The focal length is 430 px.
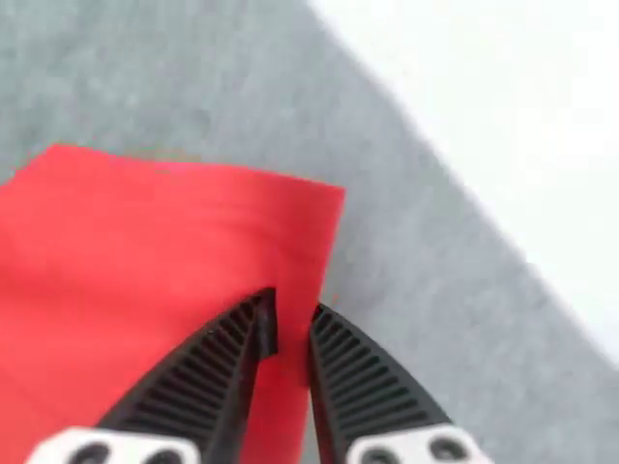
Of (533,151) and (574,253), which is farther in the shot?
(574,253)

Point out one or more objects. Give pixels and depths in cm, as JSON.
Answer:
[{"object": "red shirt", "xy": [146, 251], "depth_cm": 16.6}]

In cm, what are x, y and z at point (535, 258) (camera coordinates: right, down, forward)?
(16.6, 2.0, 33.6)

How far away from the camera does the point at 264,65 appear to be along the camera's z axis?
0.219 meters

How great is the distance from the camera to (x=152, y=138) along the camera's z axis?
0.186 m

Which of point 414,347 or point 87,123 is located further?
point 414,347

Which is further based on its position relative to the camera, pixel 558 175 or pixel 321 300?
pixel 558 175

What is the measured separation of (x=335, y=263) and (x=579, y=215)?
209 millimetres

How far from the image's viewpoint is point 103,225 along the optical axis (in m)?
0.163

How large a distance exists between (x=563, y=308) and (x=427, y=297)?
0.511ft

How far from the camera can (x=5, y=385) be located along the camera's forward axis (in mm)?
146

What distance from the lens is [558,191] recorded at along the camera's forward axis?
0.316m

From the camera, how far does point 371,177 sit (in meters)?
0.252

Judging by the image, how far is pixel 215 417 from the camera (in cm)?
8.4

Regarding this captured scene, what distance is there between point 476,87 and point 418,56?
0.042 m

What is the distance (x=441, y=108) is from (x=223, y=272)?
0.191 metres

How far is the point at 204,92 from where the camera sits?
0.659 feet

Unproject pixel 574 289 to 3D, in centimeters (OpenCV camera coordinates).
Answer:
(20.9, 4.7, 35.8)
